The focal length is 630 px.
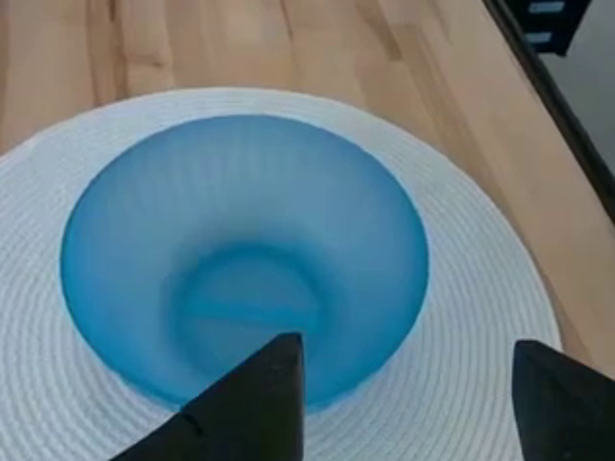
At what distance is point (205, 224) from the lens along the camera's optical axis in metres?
0.376

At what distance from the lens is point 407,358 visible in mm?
345

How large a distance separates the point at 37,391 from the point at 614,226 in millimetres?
367

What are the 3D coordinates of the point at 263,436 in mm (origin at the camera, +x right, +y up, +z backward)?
(-5, -24, -73)

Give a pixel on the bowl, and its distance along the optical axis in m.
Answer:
[242,259], 0.380 m

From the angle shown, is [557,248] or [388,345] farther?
[557,248]

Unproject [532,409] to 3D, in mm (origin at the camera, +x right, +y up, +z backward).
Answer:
(35, -28, -94)

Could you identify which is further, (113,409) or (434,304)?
(434,304)

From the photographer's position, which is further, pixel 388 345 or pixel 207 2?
pixel 207 2

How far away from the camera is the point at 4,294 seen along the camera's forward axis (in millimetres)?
357

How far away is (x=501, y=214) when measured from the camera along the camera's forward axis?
1.354 feet

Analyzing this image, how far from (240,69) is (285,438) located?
0.430 meters

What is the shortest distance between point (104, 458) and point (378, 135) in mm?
274

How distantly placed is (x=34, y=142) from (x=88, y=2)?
15.8 centimetres

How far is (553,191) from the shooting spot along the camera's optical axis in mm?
434

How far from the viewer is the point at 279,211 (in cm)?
37.7

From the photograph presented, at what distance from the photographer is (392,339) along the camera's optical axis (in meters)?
0.288

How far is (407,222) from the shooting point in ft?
1.050
